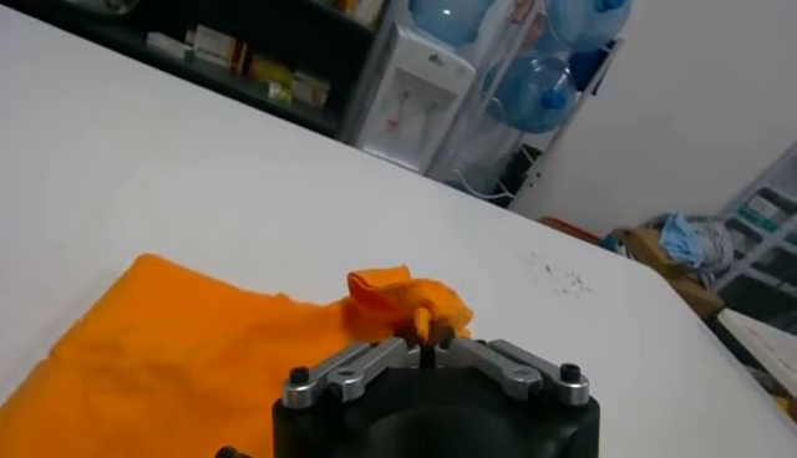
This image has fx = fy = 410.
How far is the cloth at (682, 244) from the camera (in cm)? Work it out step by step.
Real size: about 27.4 cm
Opposite edges: (665, 221), (698, 266)
Size in pixels = sqrt((698 - 665)^2 + (266 - 221)^2) = 56 px
Distance from the camera = focal length * real size / size in pixels = 410 * 27.4 / 56 = 200.6 cm
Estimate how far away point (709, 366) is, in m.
0.572
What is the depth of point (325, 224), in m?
0.441
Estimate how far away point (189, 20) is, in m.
1.556
